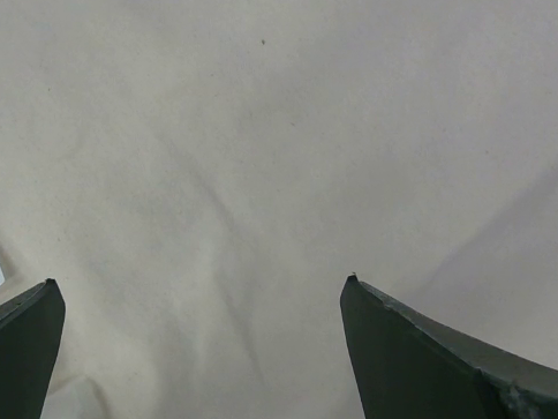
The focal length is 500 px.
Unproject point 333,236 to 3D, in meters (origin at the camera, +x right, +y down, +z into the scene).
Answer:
(0.025, 0.013, 0.244)

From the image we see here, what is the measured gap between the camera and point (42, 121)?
227mm

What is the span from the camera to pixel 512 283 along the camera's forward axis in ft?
0.839

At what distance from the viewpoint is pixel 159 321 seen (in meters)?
0.228

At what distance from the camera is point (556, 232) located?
0.261 metres

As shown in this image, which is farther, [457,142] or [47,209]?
[457,142]

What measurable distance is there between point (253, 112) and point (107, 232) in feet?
0.295

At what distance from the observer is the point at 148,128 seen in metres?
0.234

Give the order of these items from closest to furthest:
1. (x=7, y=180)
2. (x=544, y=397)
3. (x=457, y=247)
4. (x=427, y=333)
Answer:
(x=544, y=397)
(x=427, y=333)
(x=7, y=180)
(x=457, y=247)

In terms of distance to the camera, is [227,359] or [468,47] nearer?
[227,359]

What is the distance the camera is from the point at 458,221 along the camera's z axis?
0.834 feet

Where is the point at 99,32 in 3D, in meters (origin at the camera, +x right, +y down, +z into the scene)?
(-0.086, -0.085, 0.234)

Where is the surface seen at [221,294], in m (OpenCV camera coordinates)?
(-0.027, 0.041, 0.234)

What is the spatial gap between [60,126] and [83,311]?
3.49 inches

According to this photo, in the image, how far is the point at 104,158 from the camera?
230 mm

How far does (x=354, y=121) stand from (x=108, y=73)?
120 millimetres

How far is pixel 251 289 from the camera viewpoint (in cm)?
23.6

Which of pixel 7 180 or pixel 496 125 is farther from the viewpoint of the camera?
pixel 496 125

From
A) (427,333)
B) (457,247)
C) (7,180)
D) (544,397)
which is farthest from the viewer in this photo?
(457,247)

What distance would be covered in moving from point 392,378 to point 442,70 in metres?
0.186

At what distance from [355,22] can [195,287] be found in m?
0.150

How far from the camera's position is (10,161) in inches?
8.77
